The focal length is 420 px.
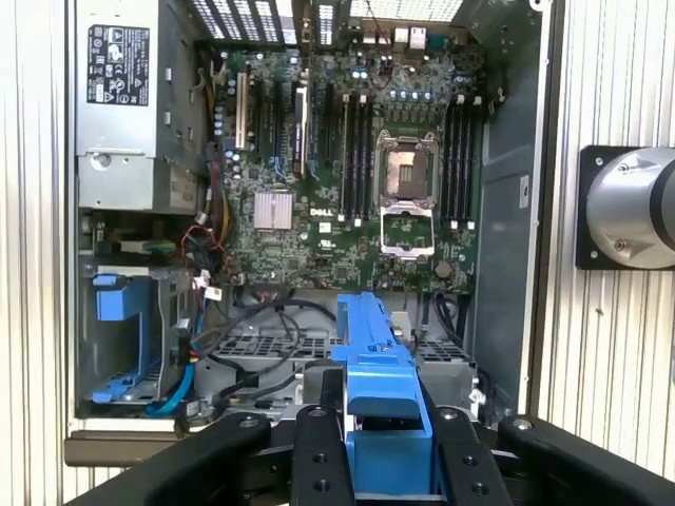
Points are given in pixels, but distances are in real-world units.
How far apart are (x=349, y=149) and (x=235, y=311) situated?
24.6 centimetres

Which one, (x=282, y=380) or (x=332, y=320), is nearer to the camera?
(x=282, y=380)

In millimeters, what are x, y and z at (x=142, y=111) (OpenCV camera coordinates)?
(-165, -125, 351)

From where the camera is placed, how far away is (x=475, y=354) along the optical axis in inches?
20.55

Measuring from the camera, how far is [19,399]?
53.3cm

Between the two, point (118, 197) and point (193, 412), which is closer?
point (118, 197)

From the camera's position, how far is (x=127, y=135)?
35.2 centimetres

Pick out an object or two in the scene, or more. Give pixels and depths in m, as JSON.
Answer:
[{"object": "blue bracket", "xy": [112, 306], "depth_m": 0.369}, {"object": "motherboard", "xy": [359, 170], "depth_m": 0.506}]

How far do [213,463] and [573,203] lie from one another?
0.580 metres

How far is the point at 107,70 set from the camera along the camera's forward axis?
0.347 meters

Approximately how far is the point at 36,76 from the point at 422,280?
0.540 meters

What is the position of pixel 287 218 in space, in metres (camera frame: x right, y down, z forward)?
(-0.060, -0.048, 0.503)

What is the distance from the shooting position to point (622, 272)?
55.7 cm

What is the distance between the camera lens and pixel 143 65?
349 millimetres

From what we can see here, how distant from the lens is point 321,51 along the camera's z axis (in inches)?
19.61

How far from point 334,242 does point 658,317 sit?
0.454 m

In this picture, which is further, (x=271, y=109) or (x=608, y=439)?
(x=608, y=439)

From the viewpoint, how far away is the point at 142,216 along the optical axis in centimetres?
45.4
